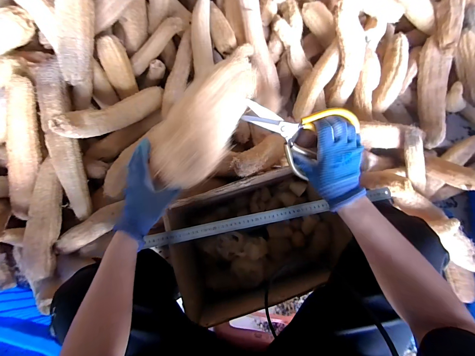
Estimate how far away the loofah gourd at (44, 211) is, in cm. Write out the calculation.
Edge pixels: (49, 156), (31, 279)
Physical size ≈ 33.1 cm
Apparent size = √((49 - 31)² + (279 - 156)²) = 124 px
Focal length ≈ 250 px
Distance = focal length × physical size / apparent size = 250 × 33.1 / 124 = 66.7 cm
